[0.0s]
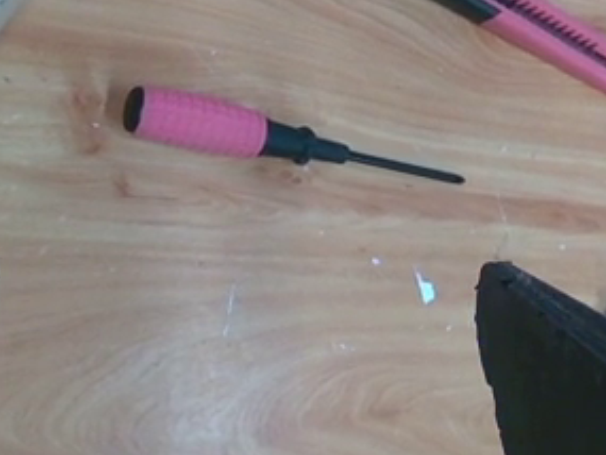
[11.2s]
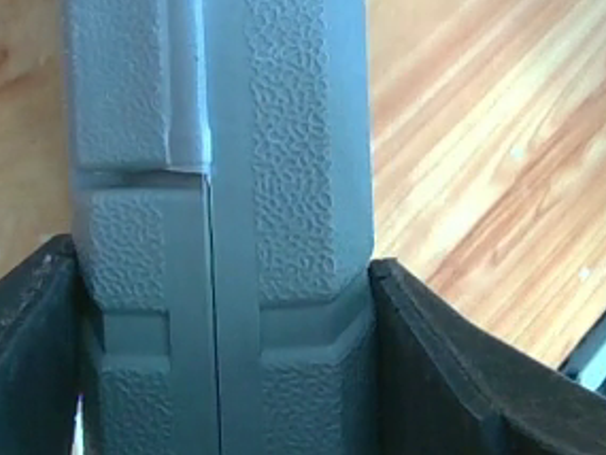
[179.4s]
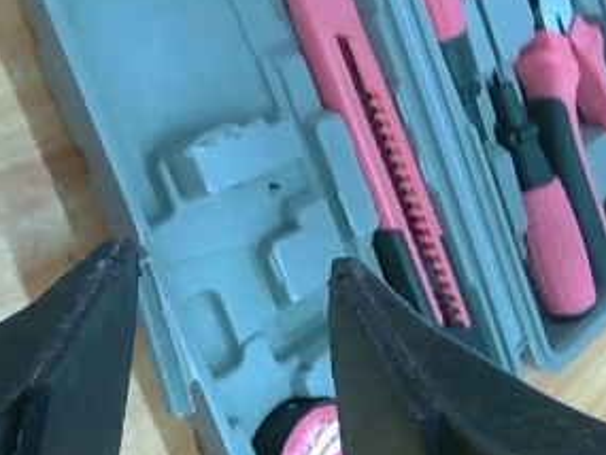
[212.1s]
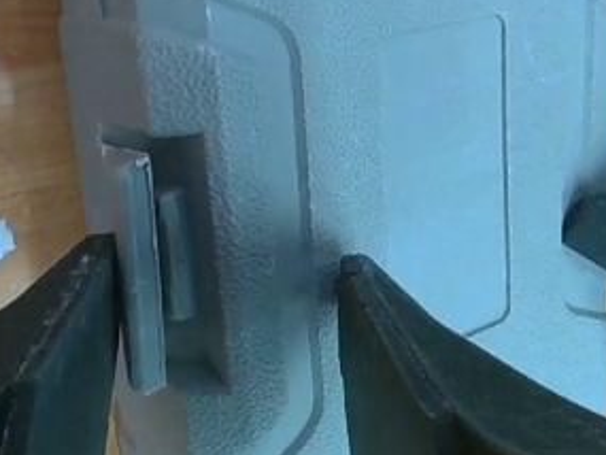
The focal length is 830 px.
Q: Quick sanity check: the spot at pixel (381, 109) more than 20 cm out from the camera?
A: Nope.
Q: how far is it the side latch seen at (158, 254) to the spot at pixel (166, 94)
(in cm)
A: 2.6 cm.
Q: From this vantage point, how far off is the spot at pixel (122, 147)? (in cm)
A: 13.1 cm.
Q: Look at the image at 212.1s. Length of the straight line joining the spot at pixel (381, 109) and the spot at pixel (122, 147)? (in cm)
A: 4.6 cm.
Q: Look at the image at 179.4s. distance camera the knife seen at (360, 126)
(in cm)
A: 27.4 cm.
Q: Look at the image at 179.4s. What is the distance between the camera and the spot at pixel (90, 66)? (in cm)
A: 22.6 cm.
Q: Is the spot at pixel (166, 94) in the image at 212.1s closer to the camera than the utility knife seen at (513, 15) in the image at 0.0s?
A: Yep.
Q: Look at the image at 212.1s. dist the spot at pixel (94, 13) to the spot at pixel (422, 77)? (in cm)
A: 5.9 cm.
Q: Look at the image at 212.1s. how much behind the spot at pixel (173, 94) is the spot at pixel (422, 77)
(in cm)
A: 2.6 cm.
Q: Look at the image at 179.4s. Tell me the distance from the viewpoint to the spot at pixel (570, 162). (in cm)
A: 33.9 cm.
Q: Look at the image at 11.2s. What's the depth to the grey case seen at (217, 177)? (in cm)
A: 11.9 cm.
